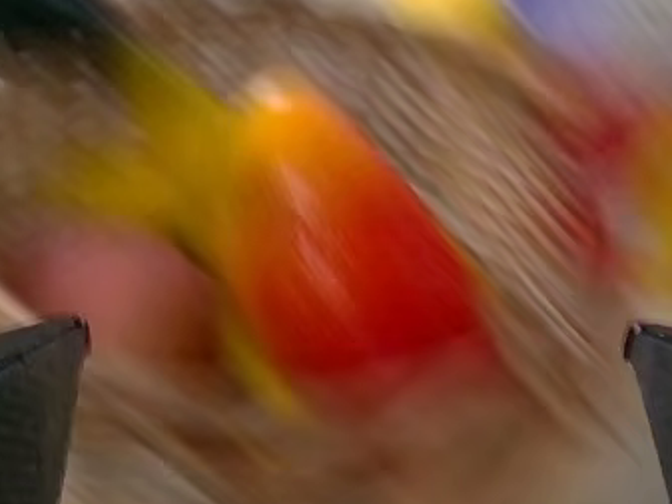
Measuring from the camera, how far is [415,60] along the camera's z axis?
0.849 ft

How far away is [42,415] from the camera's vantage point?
8.4 centimetres

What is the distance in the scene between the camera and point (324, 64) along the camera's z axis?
0.27 meters

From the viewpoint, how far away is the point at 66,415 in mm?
93

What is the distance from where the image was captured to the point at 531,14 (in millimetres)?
414

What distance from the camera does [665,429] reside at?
96 millimetres

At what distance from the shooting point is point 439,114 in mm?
260

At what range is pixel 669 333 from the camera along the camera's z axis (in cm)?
9.8

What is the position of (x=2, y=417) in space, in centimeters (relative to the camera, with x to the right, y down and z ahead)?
(-3.2, 1.6, 7.2)

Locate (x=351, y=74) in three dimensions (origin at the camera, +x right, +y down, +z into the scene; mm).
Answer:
(5, -58, 267)

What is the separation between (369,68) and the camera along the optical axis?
0.871 feet
